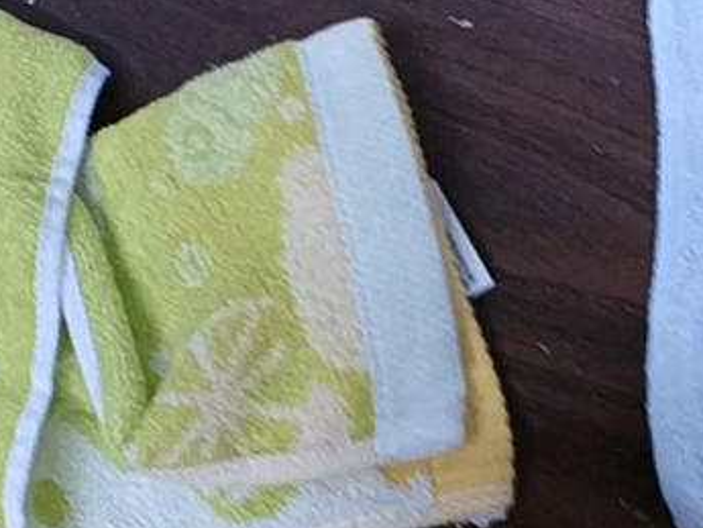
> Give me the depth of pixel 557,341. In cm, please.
Somewhere near 15.3 cm.
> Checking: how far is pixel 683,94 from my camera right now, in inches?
6.0 in from the camera.
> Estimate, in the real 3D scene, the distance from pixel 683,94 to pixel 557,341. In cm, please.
6.8 cm or so.
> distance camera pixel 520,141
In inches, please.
Roughly 6.5 in.
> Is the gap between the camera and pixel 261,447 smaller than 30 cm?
Yes
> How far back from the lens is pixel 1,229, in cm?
Estimated at 16.8 cm.
